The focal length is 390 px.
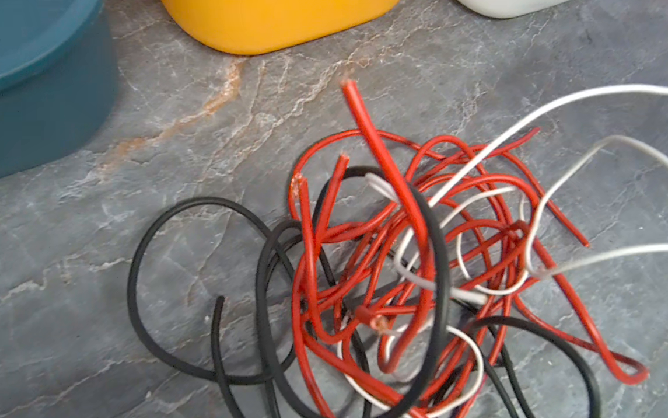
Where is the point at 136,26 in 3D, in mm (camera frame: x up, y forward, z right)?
(84, 198, -99)

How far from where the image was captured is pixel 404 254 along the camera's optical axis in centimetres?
19.0

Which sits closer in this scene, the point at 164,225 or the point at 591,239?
the point at 164,225

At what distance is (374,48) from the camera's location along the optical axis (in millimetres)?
235

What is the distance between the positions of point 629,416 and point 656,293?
6.9 cm

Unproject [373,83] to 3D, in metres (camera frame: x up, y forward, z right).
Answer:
(0.064, 0.226, 0.021)

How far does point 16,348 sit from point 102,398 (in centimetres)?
3.6

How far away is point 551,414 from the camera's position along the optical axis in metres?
0.185

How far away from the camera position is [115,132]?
0.176m

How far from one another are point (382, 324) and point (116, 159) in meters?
0.135

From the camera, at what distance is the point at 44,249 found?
15.1cm

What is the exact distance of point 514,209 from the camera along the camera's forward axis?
222 mm

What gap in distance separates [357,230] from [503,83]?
0.462 feet

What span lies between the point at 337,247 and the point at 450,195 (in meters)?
0.063

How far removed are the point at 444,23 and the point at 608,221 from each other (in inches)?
5.78

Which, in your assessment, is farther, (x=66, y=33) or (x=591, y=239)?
(x=591, y=239)

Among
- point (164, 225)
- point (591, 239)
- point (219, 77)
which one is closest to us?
point (164, 225)

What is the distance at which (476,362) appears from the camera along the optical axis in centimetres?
17.6

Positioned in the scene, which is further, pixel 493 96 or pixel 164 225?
pixel 493 96

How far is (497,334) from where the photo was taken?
179mm

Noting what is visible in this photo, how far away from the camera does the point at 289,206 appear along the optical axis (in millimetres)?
186

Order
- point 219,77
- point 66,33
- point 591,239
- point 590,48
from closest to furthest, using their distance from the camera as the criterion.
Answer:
1. point 66,33
2. point 219,77
3. point 591,239
4. point 590,48

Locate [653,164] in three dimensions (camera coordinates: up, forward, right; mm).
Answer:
(24, 264, 200)
